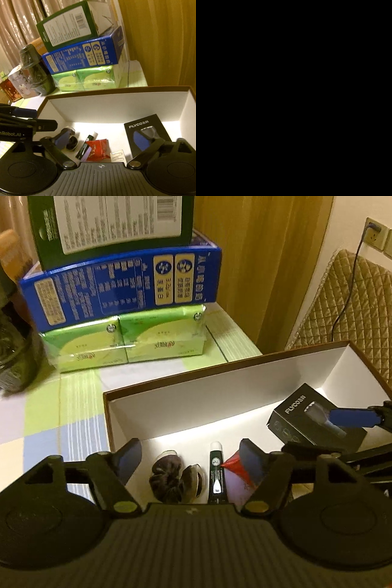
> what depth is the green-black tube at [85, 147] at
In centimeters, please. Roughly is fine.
25 cm
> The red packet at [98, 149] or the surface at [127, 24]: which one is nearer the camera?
the red packet at [98, 149]
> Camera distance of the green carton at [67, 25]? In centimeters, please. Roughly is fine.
28 cm
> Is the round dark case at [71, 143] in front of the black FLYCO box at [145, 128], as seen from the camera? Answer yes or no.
no
